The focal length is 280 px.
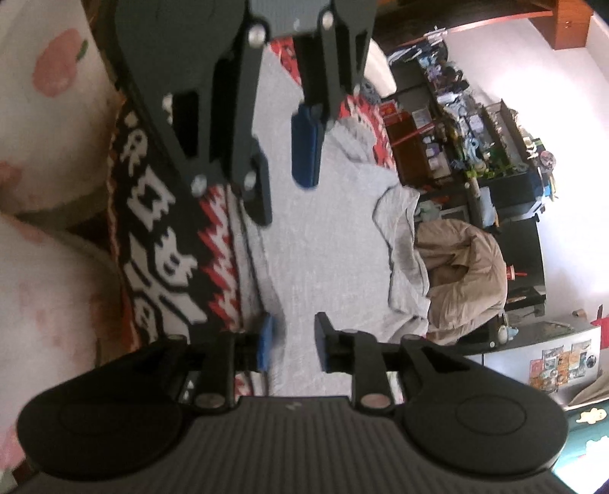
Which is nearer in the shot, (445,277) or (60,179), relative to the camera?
(60,179)

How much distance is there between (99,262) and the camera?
19.2cm

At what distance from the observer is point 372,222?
37.3cm

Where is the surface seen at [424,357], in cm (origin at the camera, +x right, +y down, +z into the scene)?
(4.1, 3.3, 7.6)

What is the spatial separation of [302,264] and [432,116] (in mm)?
2021

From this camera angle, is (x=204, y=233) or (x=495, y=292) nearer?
(x=204, y=233)

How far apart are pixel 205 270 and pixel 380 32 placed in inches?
121.56

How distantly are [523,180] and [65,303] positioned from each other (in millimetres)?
1986

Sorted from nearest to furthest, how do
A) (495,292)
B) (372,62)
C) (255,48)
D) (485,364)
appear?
(255,48), (372,62), (495,292), (485,364)

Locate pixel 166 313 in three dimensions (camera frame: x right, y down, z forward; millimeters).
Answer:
(-59, 29, 119)

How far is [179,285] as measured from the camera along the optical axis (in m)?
0.127

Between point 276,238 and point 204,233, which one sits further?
point 276,238

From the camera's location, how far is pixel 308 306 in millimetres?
205

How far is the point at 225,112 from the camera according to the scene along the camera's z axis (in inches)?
3.58

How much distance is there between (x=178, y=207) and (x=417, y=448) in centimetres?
14.3

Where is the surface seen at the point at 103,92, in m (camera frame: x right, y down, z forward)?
(-0.152, -0.126, 0.160)

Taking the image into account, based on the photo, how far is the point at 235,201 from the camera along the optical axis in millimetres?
171

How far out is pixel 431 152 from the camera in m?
1.721

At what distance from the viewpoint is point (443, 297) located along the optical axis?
985mm

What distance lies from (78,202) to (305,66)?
0.199m

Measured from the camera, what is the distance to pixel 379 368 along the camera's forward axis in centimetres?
7.4

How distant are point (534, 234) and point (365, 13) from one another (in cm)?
214.1

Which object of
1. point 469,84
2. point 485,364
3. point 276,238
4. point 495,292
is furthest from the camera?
point 469,84
